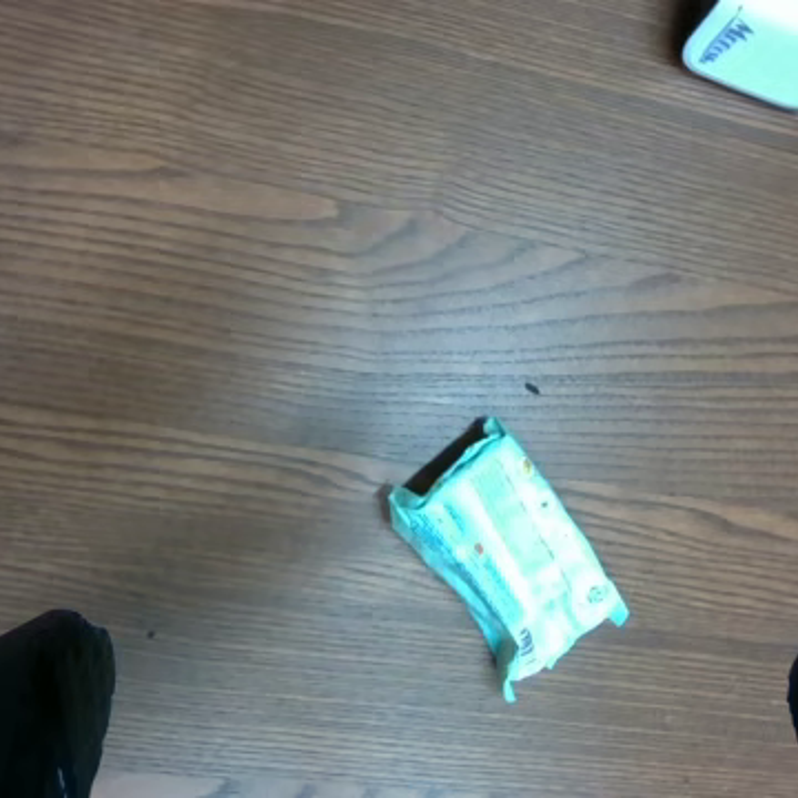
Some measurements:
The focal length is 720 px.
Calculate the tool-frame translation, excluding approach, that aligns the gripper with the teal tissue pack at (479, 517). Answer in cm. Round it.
2 centimeters right, then 12 centimeters down
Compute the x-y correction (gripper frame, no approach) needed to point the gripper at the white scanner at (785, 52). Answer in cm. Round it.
17 centimeters right, then 7 centimeters up
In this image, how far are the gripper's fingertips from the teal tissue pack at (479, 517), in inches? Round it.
10 inches
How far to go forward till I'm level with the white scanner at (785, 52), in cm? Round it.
33 centimeters
